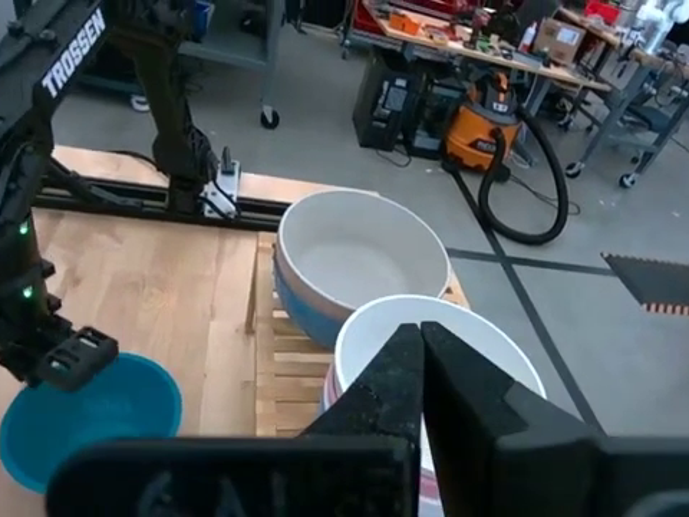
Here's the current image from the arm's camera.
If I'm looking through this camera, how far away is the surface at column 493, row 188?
120.0 in
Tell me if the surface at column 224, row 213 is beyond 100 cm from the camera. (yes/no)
No
